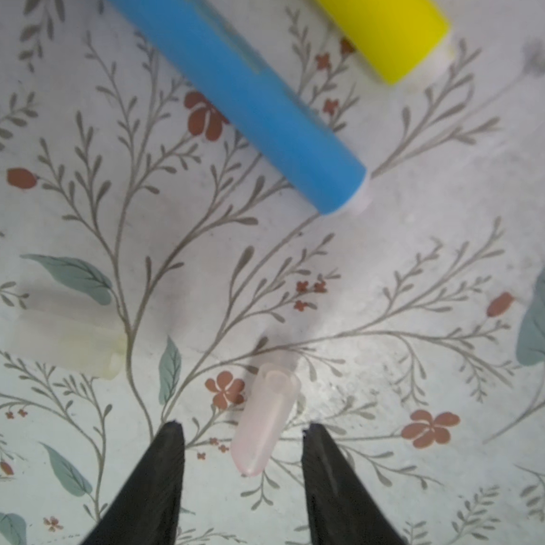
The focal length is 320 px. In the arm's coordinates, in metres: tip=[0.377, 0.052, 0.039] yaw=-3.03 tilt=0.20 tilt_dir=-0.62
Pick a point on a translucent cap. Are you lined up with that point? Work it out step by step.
Translucent cap: pixel (276, 385)
Where the gripper would land: (249, 391)
Offset right in the picture ≈ 0.010 m
Offset up in the picture ≈ 0.004 m
Picture right, in the arm's axes = (cos(yaw), sin(yaw)) = (cos(-3.03), sin(-3.03)) = (-0.994, -0.111)
Picture up, in the arm's axes = (-sin(yaw), cos(yaw)) = (0.111, -0.994)
Move = offset right · picture right + offset up · picture up = 0.010 · (-0.994, -0.111) + 0.004 · (0.111, -0.994) = (-0.009, -0.005) m
Goal = tip + move = (0.377, 0.052) + (-0.009, -0.005) = (0.368, 0.047) m
Length of the move = √((-0.009)² + (-0.005)²) = 0.010 m
Lined up (within 0.02 m)? 0.010 < 0.02, so yes
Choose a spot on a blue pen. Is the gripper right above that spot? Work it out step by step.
Blue pen: pixel (169, 11)
Where the gripper would land: (249, 391)
Offset right in the picture ≈ -0.016 m
Offset up in the picture ≈ 0.104 m
Picture right, in the arm's axes = (cos(yaw), sin(yaw)) = (cos(-3.03), sin(-3.03)) = (-0.994, -0.111)
Picture up, in the arm's axes = (-sin(yaw), cos(yaw)) = (0.111, -0.994)
Move = offset right · picture right + offset up · picture up = -0.016 · (-0.994, -0.111) + 0.104 · (0.111, -0.994) = (0.027, -0.102) m
Goal = tip + move = (0.377, 0.052) + (0.027, -0.102) = (0.404, -0.050) m
Length of the move = √(0.027² + (-0.102)²) = 0.106 m
Lined up (within 0.02 m)? 0.106 ≥ 0.02, so no
